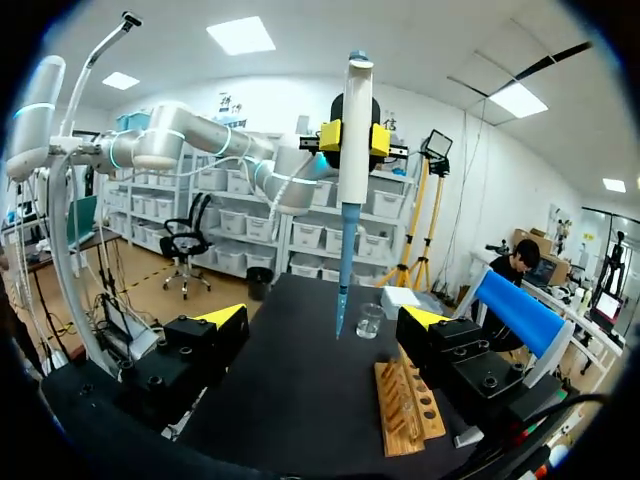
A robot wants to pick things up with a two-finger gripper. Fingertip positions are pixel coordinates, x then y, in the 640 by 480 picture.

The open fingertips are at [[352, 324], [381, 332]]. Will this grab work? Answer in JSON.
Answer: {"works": false, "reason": "misses"}

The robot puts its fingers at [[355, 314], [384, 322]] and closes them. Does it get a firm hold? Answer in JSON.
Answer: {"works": true}

